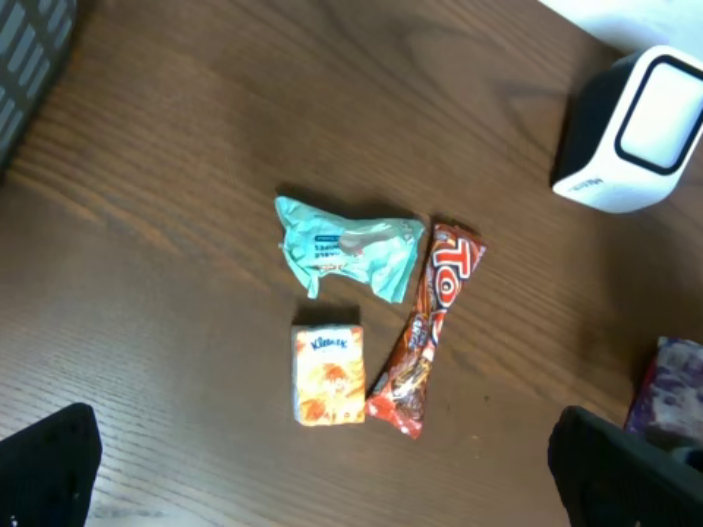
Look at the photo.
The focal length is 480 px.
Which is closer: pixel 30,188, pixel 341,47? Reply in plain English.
Pixel 30,188 is closer.
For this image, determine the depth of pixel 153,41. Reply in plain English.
35.1 cm or so.
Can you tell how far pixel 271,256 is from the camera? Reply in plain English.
Approximately 37.6 cm.
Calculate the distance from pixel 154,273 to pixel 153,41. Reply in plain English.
17.6 cm
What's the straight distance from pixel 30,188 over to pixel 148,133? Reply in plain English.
It's about 9.1 cm.
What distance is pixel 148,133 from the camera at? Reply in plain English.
Somewhere near 34.8 cm.
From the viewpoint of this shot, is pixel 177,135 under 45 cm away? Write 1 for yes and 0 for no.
1
